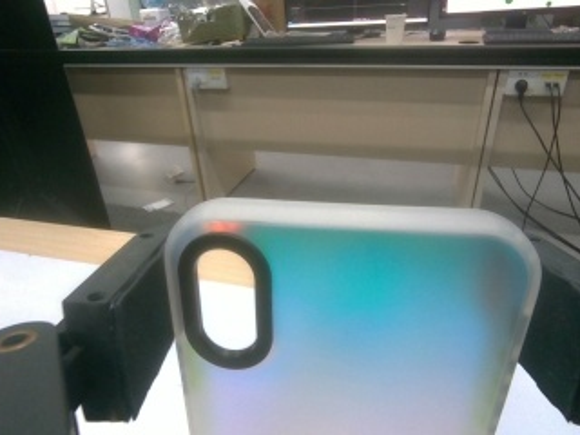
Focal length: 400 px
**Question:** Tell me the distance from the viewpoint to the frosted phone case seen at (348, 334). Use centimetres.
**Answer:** 7.9

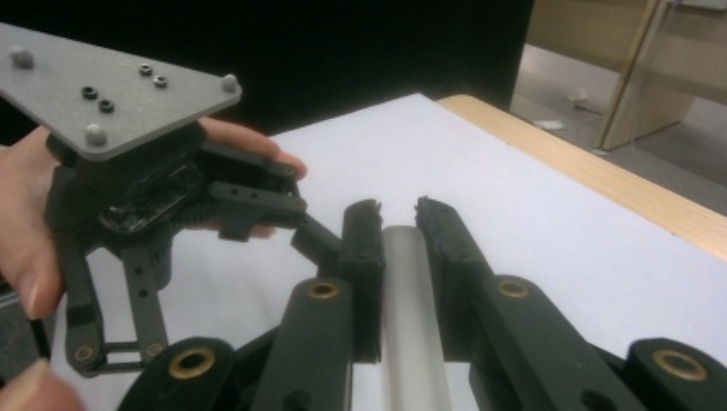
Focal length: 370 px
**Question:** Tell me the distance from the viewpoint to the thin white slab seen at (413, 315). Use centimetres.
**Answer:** 7.6

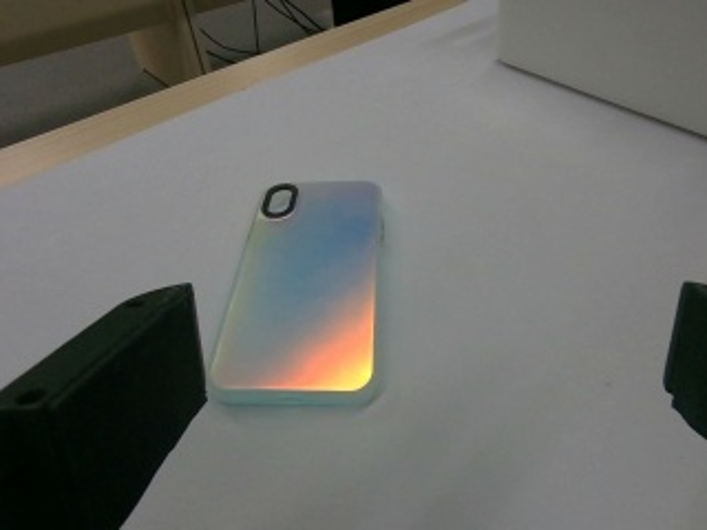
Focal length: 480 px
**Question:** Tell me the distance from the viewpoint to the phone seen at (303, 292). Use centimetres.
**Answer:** 24.7

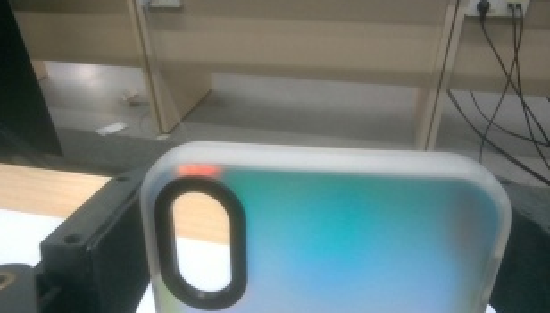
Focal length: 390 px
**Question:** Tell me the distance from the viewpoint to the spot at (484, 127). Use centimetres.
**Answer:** 181.9

